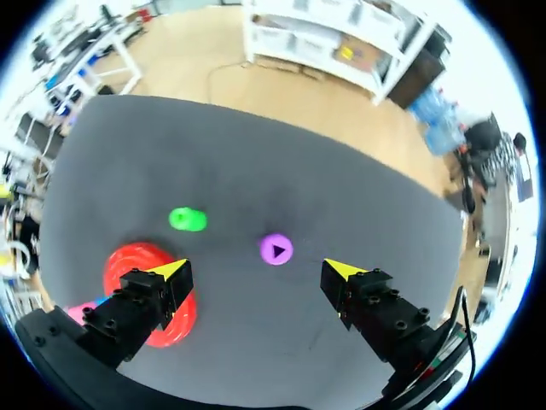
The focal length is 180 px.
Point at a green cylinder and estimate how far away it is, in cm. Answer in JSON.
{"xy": [190, 219], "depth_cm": 19.0}
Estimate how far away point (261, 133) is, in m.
0.258
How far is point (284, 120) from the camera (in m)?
1.049
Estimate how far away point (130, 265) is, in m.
0.199
